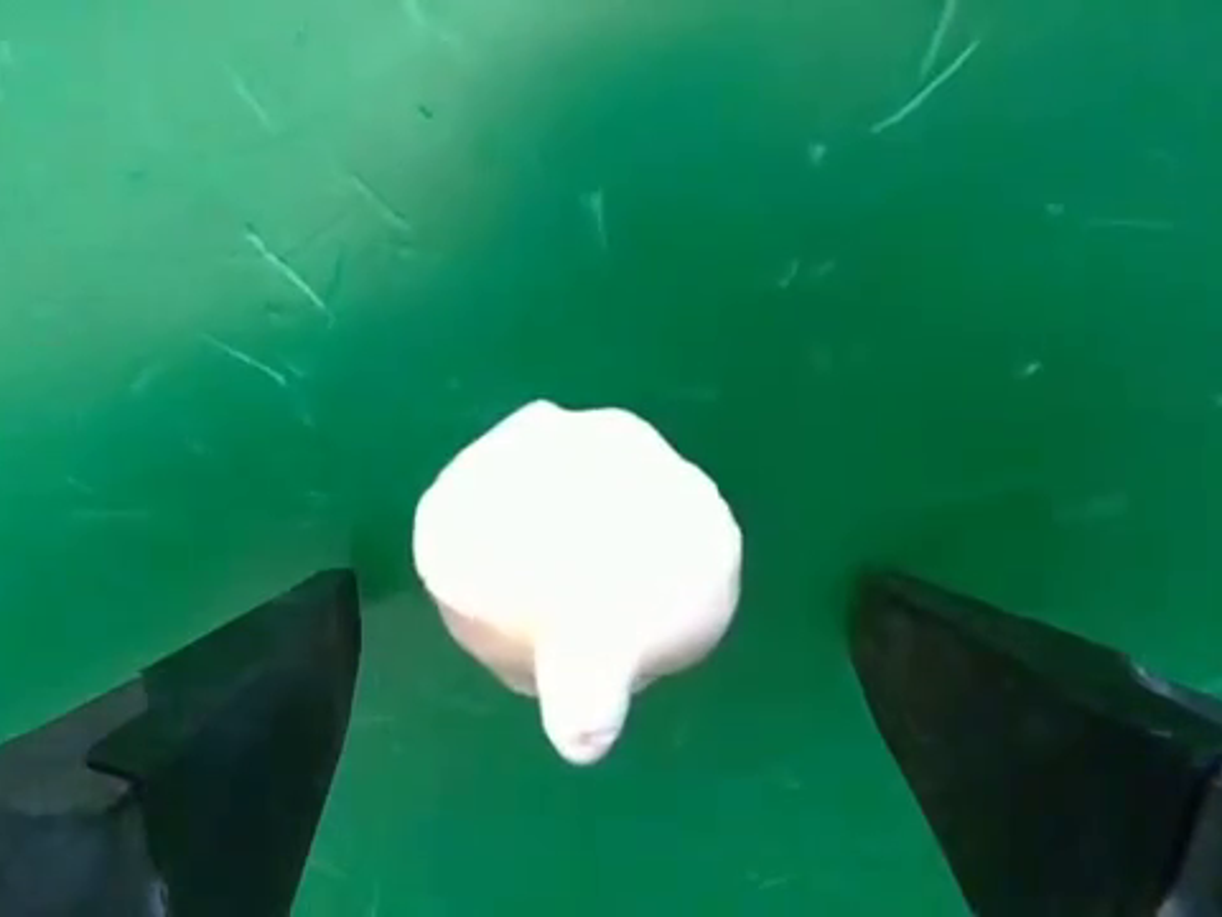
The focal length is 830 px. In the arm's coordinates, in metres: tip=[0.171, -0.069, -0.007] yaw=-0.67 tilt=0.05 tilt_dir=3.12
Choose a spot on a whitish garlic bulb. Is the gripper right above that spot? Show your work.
Whitish garlic bulb: at (579, 566)
Where the gripper would land: (595, 592)
Offset right in the picture ≈ -0.004 m
Offset up in the picture ≈ 0.018 m
Picture right, in the arm's axes = (cos(yaw), sin(yaw)) = (cos(-0.67), sin(-0.67)) = (0.784, -0.621)
Picture up, in the arm's axes = (-sin(yaw), cos(yaw)) = (0.621, 0.784)
Move = offset right × picture right + offset up × picture up = -0.004 × (0.784, -0.621) + 0.018 × (0.621, 0.784) = (0.008, 0.017) m
Target = tip + move = (0.171, -0.069) + (0.008, 0.017) = (0.179, -0.052) m
Length of the move = √(0.008² + 0.017²) = 0.019 m
Lined up (within 0.02 m)? 0.019 < 0.02, so yes
